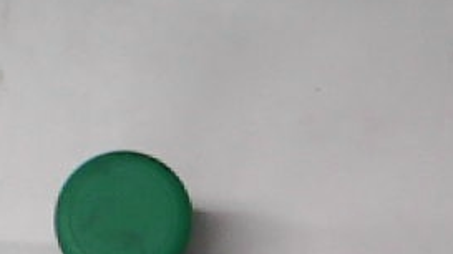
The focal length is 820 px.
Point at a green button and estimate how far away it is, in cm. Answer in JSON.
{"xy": [123, 210], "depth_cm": 22.5}
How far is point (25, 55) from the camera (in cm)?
31.9
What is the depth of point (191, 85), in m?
0.31
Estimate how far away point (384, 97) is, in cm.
30.6
